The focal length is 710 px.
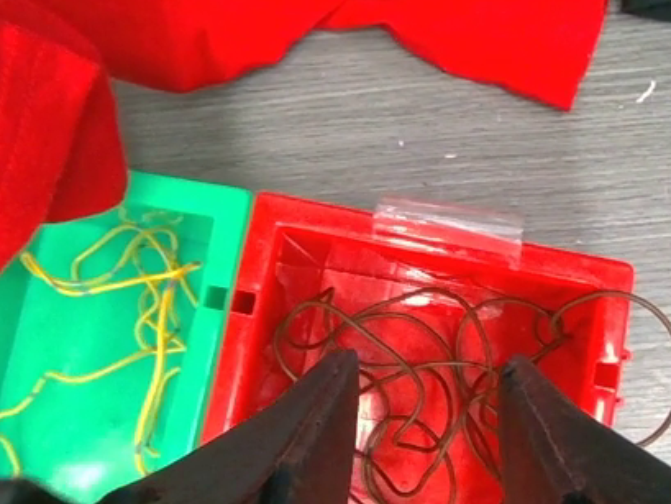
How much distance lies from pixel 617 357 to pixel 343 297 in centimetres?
12.0

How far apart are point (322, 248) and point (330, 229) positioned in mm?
26

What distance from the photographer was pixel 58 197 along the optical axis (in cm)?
19.1

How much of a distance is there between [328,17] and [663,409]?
0.695 feet

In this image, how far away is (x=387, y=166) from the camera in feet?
0.993

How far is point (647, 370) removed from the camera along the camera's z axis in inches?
10.64

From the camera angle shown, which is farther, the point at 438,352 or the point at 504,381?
the point at 438,352

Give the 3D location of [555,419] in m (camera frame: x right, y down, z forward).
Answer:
(0.032, 0.024, 0.098)

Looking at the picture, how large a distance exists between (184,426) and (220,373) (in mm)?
19

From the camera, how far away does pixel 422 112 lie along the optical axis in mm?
304

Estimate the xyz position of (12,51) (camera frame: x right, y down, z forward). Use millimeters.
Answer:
(-67, -42, 162)

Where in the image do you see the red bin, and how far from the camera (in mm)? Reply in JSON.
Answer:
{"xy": [440, 250], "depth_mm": 214}

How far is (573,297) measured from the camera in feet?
0.721

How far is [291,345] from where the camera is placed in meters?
0.264

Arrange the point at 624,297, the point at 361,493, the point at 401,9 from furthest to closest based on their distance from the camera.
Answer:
the point at 401,9, the point at 361,493, the point at 624,297

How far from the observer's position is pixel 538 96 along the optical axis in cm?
29.0

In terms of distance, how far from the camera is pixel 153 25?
0.859 feet

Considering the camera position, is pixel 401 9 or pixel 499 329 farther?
pixel 401 9
